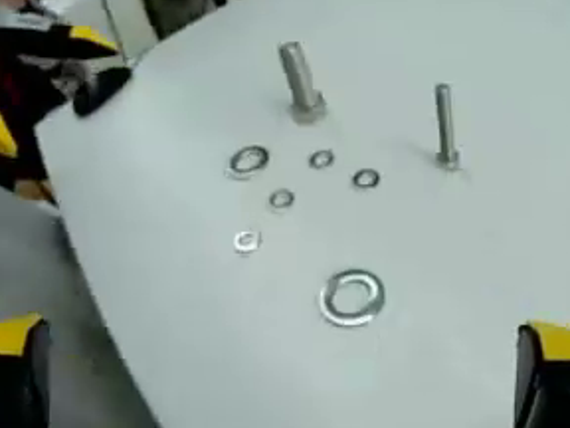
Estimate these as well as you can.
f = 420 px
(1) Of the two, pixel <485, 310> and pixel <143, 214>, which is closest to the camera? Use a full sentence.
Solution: Comparing pixel <485, 310> with pixel <143, 214>, the nearer to the camera is pixel <485, 310>.
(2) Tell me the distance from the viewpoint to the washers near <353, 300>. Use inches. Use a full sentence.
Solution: The estimated depth of the washers near <353, 300> from the camera is 8.9 in.
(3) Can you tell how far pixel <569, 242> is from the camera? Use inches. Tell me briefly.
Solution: Pixel <569, 242> is at a depth of 8.1 in.
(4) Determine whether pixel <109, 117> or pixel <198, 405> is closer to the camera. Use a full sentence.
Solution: Checking pixel <109, 117> against pixel <198, 405>, the one with less depth is pixel <198, 405>.
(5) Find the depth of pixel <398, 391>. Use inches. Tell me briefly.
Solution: The camera depth at pixel <398, 391> is 7.3 in.
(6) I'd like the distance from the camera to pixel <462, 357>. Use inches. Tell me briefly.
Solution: The camera depth at pixel <462, 357> is 7.4 in.
